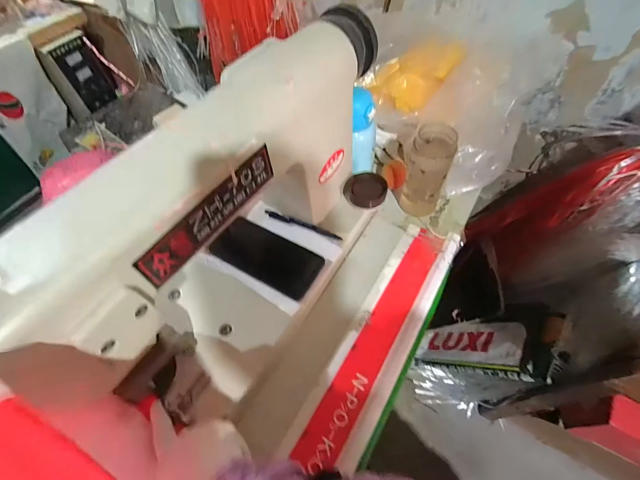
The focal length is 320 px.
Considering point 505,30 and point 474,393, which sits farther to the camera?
point 474,393

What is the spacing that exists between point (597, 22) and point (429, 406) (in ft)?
3.452

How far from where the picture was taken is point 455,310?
1.008 m

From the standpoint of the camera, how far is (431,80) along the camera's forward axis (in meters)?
0.598

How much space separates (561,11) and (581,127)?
25.3cm

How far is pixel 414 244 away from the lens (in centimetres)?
54.6

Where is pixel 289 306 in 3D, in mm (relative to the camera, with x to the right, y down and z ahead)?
(-43, 92, 443)

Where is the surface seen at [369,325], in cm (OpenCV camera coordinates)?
(7.3, 12.7, 47.3)

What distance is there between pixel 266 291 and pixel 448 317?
76.7cm

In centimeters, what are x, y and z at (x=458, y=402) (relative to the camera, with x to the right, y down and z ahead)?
(43.6, 51.2, 100.7)

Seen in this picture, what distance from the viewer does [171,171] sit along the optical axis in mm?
260

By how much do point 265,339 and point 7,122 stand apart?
4.469 feet

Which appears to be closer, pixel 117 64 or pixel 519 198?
pixel 519 198

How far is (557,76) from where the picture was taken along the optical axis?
684 millimetres

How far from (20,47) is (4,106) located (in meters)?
0.204

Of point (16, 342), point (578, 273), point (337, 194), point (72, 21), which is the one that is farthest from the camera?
point (72, 21)

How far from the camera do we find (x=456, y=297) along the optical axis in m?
1.015

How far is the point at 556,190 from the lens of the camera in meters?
0.758

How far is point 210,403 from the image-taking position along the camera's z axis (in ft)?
1.249

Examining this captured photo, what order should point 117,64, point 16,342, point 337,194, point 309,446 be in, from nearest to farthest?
point 16,342, point 309,446, point 337,194, point 117,64

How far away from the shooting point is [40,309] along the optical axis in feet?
0.677

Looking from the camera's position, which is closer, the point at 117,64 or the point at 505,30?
the point at 505,30

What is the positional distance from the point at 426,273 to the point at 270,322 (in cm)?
25.6
